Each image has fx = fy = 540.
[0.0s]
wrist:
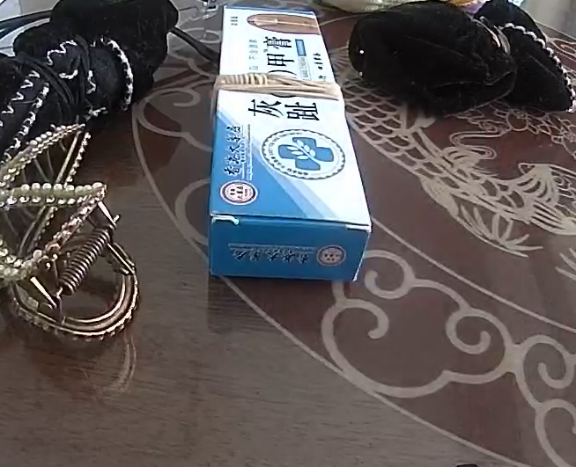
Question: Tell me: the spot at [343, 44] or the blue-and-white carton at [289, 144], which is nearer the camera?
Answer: blue-and-white carton at [289, 144]

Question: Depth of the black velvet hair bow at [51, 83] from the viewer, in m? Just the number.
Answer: 0.16

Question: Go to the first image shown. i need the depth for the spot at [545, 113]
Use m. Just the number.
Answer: 0.25

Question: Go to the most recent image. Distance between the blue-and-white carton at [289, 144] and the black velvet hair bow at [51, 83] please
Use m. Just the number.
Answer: 0.08

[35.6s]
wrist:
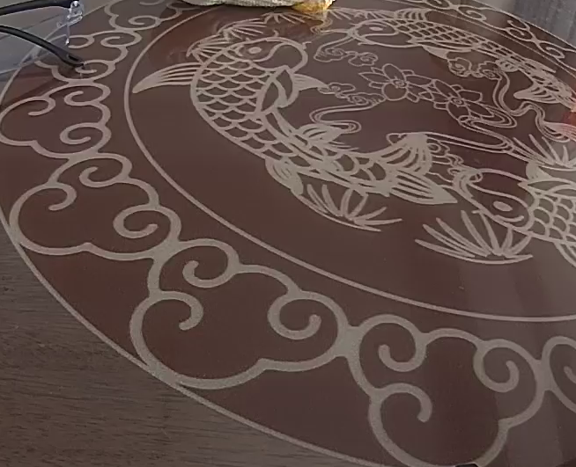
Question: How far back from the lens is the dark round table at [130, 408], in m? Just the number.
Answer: 0.12

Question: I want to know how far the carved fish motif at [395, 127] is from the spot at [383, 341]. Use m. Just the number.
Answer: 0.10

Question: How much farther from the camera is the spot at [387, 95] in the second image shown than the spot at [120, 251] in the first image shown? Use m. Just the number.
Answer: 0.08

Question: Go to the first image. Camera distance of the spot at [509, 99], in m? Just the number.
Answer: 0.25

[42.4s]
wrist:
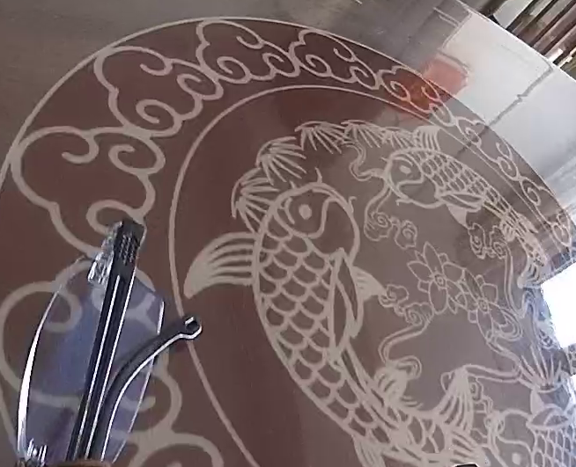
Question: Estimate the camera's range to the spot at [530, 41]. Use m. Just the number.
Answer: 2.18

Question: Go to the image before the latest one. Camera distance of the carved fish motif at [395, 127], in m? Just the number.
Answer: 0.21

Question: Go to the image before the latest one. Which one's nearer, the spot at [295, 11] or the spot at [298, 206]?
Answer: spot at [298, 206]

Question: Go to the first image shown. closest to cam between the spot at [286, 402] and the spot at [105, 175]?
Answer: spot at [286, 402]

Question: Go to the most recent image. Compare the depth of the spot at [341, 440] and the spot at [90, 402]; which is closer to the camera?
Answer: spot at [90, 402]

